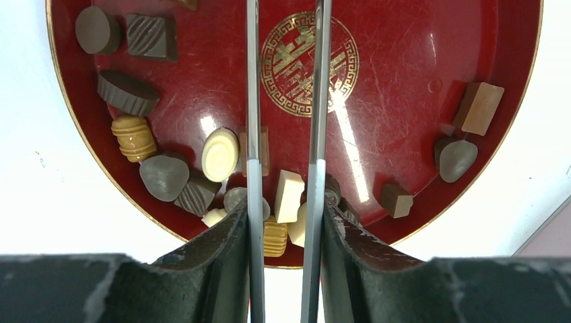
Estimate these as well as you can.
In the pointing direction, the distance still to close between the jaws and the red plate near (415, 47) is 11.3 centimetres.
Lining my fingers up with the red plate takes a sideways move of 9.2 centimetres to the right.
